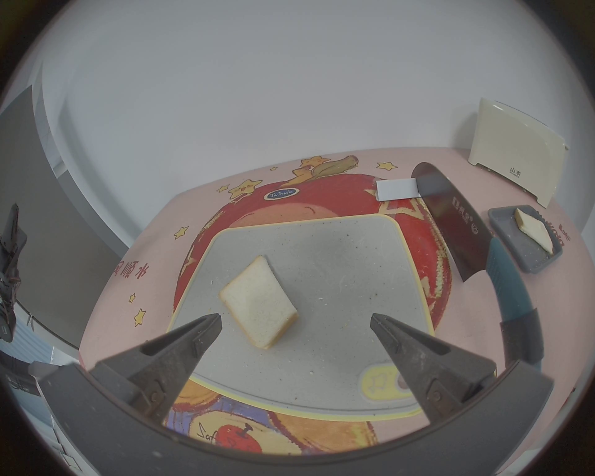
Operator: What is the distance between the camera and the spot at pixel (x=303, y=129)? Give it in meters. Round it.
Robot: Approximately 0.34 meters.
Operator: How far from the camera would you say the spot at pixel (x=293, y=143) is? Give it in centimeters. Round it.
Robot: Approximately 37 centimeters.
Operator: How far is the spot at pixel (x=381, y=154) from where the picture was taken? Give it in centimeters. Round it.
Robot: Approximately 32 centimeters.
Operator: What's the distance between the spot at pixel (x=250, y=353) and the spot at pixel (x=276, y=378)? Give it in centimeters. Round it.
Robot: Approximately 3 centimeters.
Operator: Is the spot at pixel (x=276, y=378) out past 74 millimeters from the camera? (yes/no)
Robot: Yes.
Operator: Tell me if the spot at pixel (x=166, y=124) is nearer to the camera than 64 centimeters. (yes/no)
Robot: Yes.
